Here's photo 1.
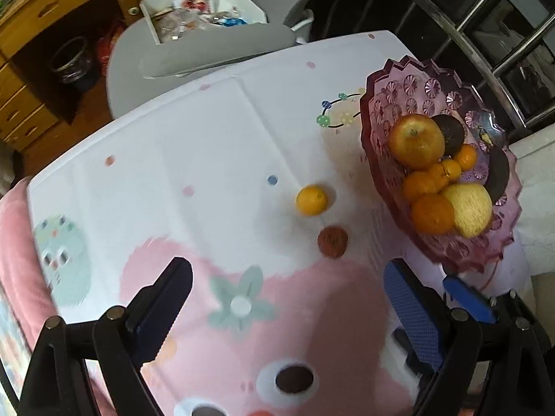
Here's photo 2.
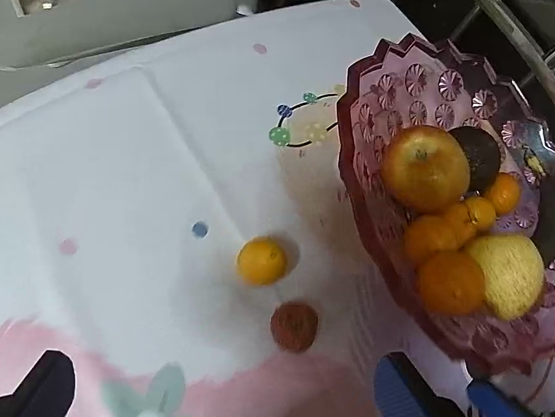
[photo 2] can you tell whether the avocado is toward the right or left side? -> right
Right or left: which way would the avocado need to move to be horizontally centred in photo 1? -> left
